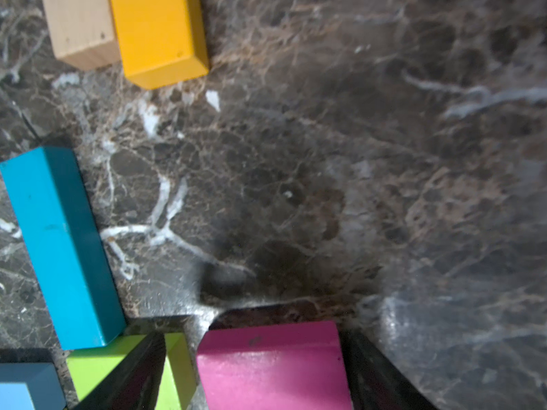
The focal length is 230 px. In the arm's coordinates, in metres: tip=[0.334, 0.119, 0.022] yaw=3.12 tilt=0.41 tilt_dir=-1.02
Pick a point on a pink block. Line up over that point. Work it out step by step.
Pink block: at (271, 365)
Spot straight below the gripper: (252, 342)
Gap right in the image ≈ 0.009 m
Gap up in the image ≈ -0.003 m
Image right, in the arm's axes = (cos(yaw), sin(yaw)) = (cos(3.12), sin(3.12)) = (-1.000, 0.022)
Image up, in the arm's axes = (-sin(yaw), cos(yaw)) = (-0.022, -1.000)
Move = gap right × image right + gap up × image up = 0.009 × (-1.000, 0.022) + (-0.003) × (-0.022, -1.000) = (-0.009, 0.003) m
Goal = tip + move = (0.334, 0.119) + (-0.009, 0.003) = (0.325, 0.122) m
Length of the move = √((-0.009)² + 0.003²) = 0.009 m
Lined up before the move (within 0.02 m)? 0.009 < 0.02, so yes
